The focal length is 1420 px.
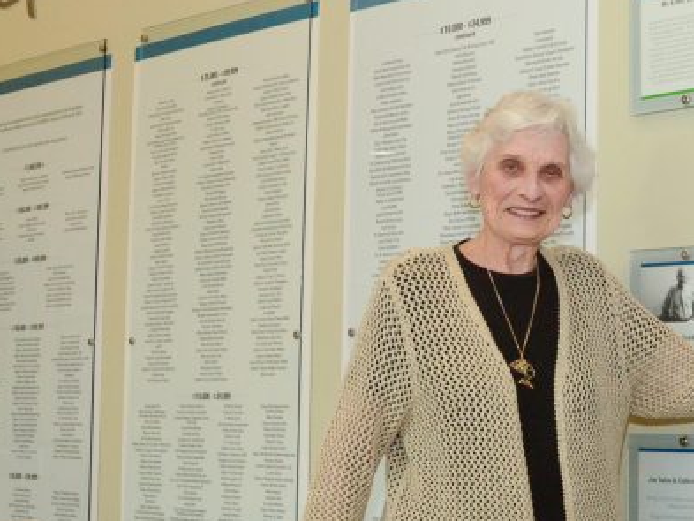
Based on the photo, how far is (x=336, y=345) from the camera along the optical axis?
319cm

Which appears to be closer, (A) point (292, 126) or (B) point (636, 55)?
(B) point (636, 55)

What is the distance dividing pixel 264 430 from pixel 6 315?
118cm

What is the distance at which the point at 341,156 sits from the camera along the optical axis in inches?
127

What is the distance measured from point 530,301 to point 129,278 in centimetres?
169

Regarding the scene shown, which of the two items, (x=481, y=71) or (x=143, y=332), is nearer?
(x=481, y=71)

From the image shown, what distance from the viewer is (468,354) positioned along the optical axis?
7.41 ft

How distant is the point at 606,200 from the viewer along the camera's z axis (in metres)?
2.71

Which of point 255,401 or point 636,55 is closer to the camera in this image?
point 636,55

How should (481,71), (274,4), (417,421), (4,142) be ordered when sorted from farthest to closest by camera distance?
(4,142) → (274,4) → (481,71) → (417,421)

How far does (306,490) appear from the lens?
3239mm

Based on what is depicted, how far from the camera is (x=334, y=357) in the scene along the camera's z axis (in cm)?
320

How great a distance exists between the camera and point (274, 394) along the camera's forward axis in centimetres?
332

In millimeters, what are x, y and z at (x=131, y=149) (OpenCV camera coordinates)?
(-569, -294, 3843)

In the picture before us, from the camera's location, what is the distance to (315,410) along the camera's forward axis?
323 centimetres

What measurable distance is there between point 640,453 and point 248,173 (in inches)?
51.0

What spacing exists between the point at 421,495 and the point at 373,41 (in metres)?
1.28

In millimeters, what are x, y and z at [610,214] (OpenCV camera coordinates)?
(504, -88, 2703)

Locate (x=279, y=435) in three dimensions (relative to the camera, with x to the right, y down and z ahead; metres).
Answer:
(-0.15, 0.41, 3.30)

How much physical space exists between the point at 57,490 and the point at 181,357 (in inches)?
24.9

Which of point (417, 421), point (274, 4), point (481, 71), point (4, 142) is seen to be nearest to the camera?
point (417, 421)

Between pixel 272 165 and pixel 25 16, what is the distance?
1.27m

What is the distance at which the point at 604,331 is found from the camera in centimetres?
237
